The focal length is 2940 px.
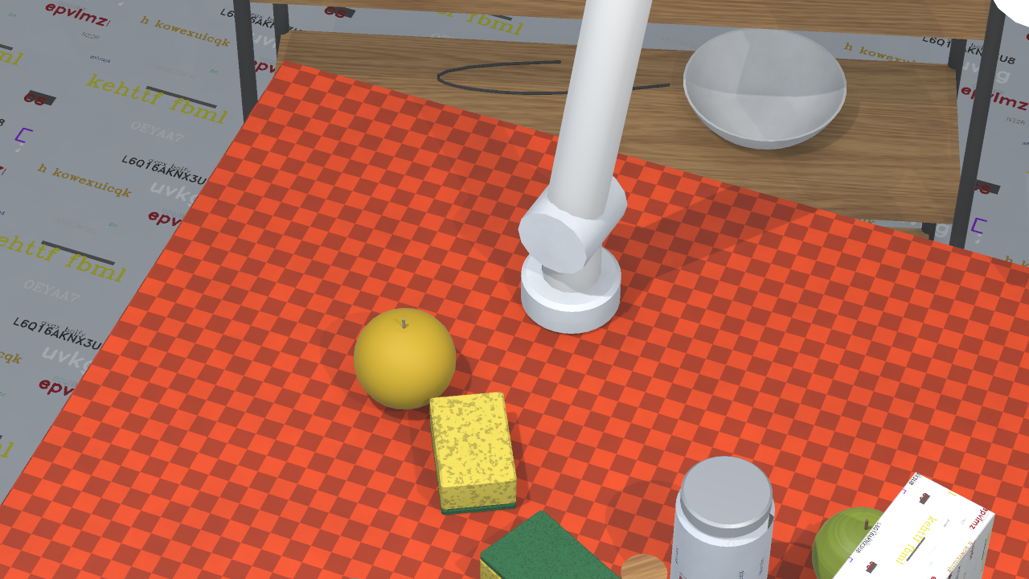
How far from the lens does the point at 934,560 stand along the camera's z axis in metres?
1.98

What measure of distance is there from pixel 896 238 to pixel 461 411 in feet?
1.41

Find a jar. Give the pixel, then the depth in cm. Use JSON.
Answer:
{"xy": [723, 521], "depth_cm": 212.4}

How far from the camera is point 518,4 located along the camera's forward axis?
3093 mm

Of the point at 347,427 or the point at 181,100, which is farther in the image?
the point at 181,100

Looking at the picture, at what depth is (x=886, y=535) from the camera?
2.00m

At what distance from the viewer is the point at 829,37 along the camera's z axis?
3.91 meters

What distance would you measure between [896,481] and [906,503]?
12.09 inches

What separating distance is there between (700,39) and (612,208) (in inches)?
61.84

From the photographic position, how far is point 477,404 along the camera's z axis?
2.32 meters

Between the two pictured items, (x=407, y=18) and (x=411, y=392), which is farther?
(x=407, y=18)

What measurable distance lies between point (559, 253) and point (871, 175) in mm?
1036

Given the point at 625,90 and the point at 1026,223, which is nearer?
the point at 625,90

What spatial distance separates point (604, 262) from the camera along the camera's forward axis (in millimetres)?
2429

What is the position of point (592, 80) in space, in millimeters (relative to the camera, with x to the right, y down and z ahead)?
(59, -157, 2214)

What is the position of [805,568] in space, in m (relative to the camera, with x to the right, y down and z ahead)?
(0.224, 0.215, 2.264)

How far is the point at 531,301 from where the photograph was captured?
241.2 cm

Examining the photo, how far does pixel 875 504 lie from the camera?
2.31m
